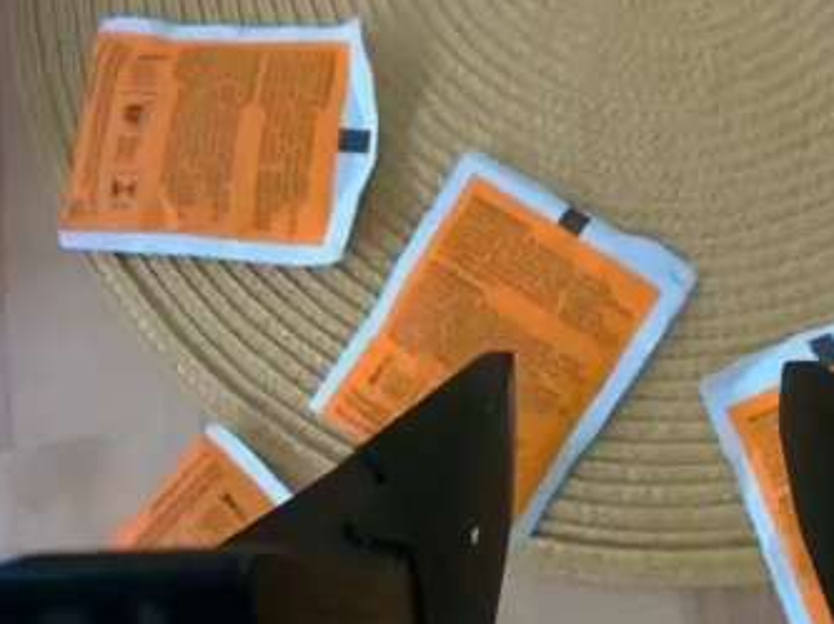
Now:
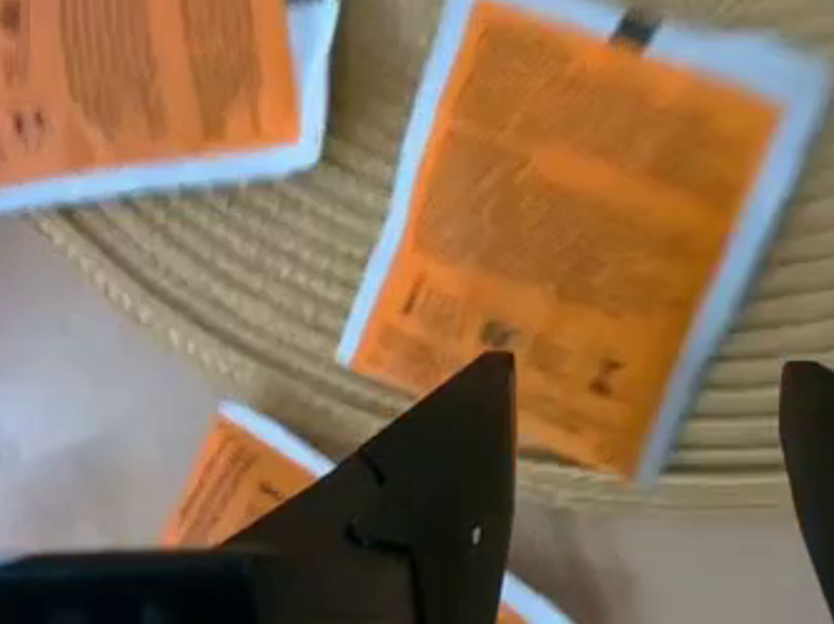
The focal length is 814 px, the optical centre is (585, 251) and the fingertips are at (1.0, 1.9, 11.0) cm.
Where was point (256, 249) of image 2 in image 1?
[266, 316]
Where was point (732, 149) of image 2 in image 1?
[622, 313]
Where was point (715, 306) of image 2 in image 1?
[591, 419]
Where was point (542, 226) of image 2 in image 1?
[484, 339]
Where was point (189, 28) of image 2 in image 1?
[263, 151]
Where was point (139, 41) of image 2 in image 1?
[224, 151]
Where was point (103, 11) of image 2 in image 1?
[204, 125]
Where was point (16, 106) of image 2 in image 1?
[117, 176]
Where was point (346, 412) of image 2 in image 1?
[304, 451]
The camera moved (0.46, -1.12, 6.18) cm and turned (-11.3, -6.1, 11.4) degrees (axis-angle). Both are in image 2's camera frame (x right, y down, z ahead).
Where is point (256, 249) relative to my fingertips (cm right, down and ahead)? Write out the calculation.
Same point in image 1: (266, 316)
Lens distortion: small
With the camera's turn undone = (266, 316) rotated by (11.3, 6.1, -11.4) degrees = (365, 208)
Parallax in x = 365 − 256 = 109 px
Pixels from centre = 365 − 585 = -220 px
Depth = (focal length × move right − pixels from centre × move ahead) / parallax = (814 × 0.46 − (-220) × 6.18) / 109 = (374.44 − (-1359.6)) / 109 = 1734.04 / 109 = 15.9 cm
Right of the camera = (x − centre x) × depth / focal length = (256 − 585) × 15.9 / 814 = -6.4 cm
Down from the camera = (y − centre y) × depth / focal length = (249 − 251) × 15.9 / 814 = 0.0 cm
Offset = (right, down, depth) − fingertips = (-6.4, 0.0, 15.9) − (1.0, 1.9, 11.0) = (-7.4, -1.9, 4.9) cm
Is that point where the fingertips would close? no
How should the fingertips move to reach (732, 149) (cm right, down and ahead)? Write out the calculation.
Same point in image 1: (622, 313)
Lens distortion: small
With the camera's turn undone = (622, 313) rotated by (11.3, 6.1, -11.4) degrees = (705, 135)
Parallax in x = 705 − 732 = -27 px
Pixels from centre = 705 − 585 = 120 px
Depth = (focal length × move right − pixels from centre × move ahead) / parallax = (814 × 0.46 − 120 × 6.18) / (-27) = (374.44 − 741.6) / (-27) = -367.16 / (-27) = 13.6 cm
Right of the camera = (x − centre x) × depth / focal length = (732 − 585) × 13.6 / 814 = 2.5 cm
Down from the camera = (y − centre y) × depth / focal length = (149 − 251) × 13.6 / 814 = -1.7 cm
Offset = (right, down, depth) − fingertips = (2.5, -1.7, 13.6) − (1.0, 1.9, 11.0) = (1.5, -3.6, 2.6) cm
Is that point where the fingertips would close? no
